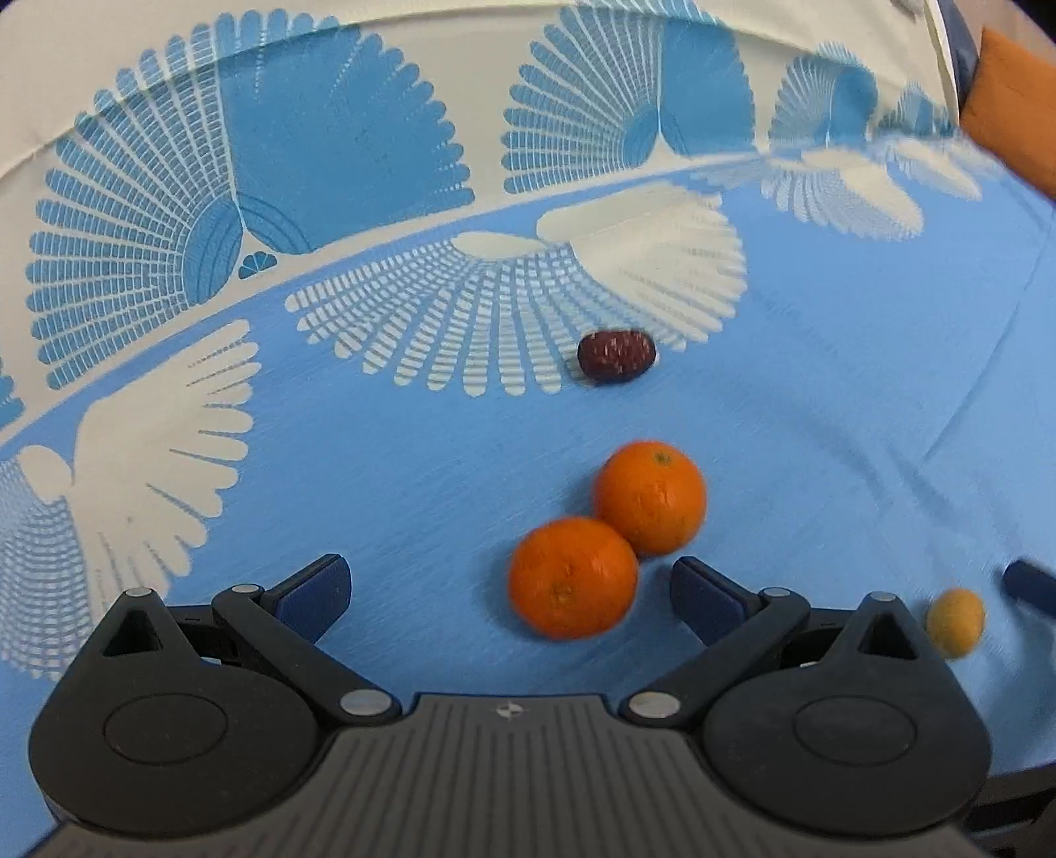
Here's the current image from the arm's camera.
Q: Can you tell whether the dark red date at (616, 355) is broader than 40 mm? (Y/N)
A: N
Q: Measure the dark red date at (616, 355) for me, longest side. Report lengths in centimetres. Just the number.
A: 3.3
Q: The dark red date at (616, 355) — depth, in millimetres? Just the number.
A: 193
